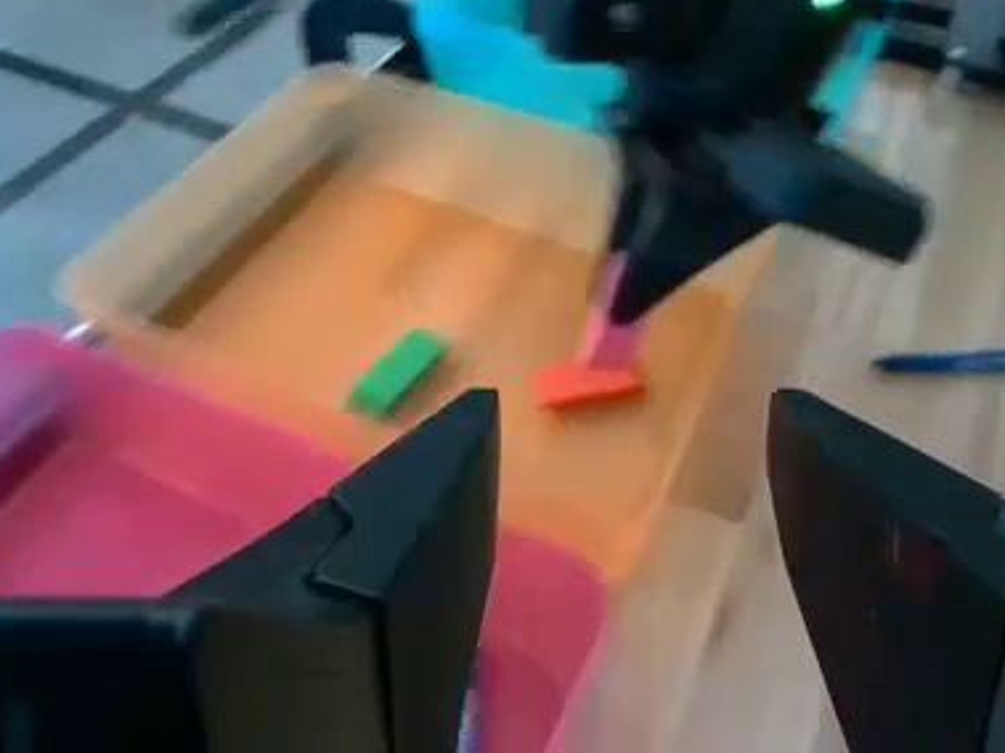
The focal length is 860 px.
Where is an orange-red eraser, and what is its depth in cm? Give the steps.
Pixel: (568, 383)
Edges: (534, 385), (643, 385)
Size in pixels = 643 - 534 = 109 px
Physical size ≈ 4.7 cm
Distance = focal length * physical size / size in pixels = 860 * 4.7 / 109 = 37.1 cm
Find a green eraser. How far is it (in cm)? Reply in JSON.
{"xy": [391, 380], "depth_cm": 37.3}
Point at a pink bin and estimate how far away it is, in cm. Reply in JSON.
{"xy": [54, 478], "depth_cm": 34.6}
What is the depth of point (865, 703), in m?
0.08
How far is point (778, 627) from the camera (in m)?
0.31
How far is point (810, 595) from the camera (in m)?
0.09
